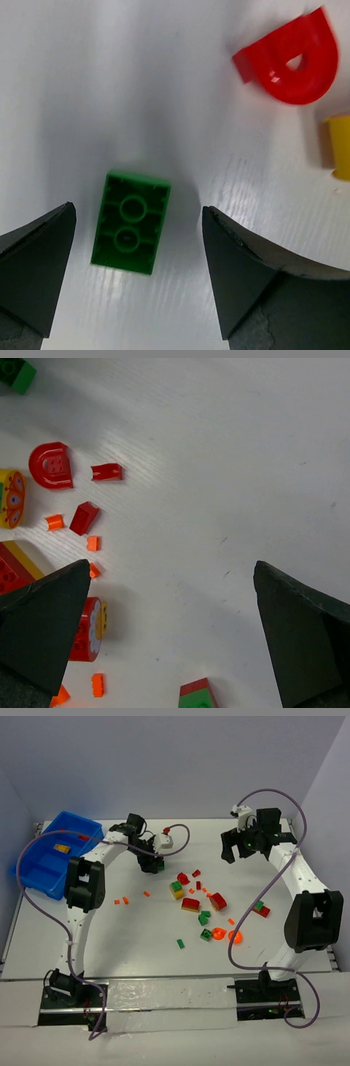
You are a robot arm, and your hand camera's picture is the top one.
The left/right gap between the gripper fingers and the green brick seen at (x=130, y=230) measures 0.4 centimetres left.
